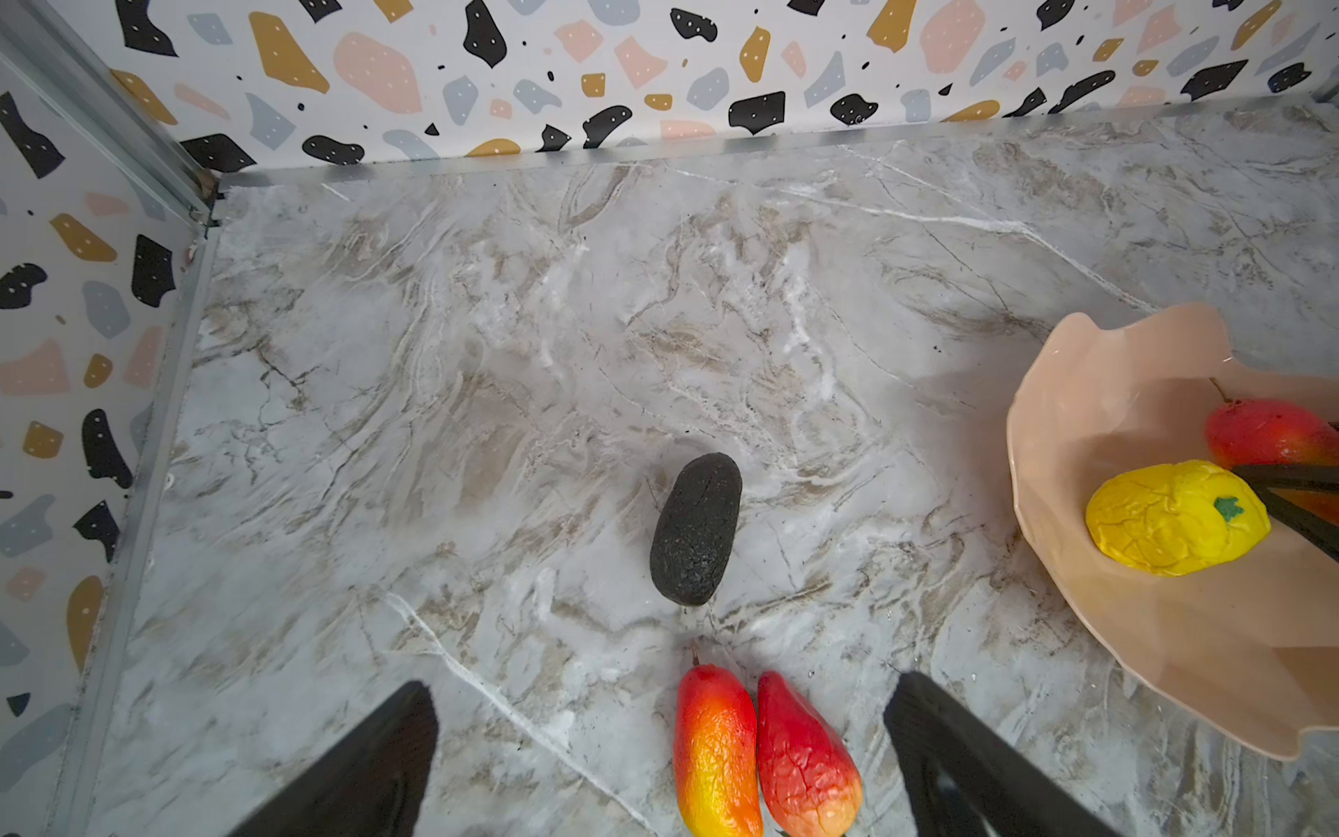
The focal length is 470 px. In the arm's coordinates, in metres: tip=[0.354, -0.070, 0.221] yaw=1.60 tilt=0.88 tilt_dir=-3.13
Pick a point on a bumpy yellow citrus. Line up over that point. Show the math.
Bumpy yellow citrus: at (1174, 518)
Going straight down, the gripper lands at: (647, 674)
Gap right in the picture ~ 0.299 m
Gap up in the picture ~ 0.075 m
Picture right, in the arm's axes = (cos(yaw), sin(yaw)) = (cos(1.60), sin(1.60)) = (-0.029, 1.000)
Picture up, in the arm's axes = (-sin(yaw), cos(yaw)) = (-1.000, -0.029)
Move = gap right * picture right + gap up * picture up = 0.299 * (-0.029, 1.000) + 0.075 * (-1.000, -0.029) = (-0.084, 0.297) m
Target = tip + move = (0.354, -0.070) + (-0.084, 0.297) = (0.270, 0.227) m
Length of the move = sqrt((-0.084)**2 + 0.297**2) = 0.309 m
Lined up already (within 0.02 m)? 0.309 >= 0.02, so no
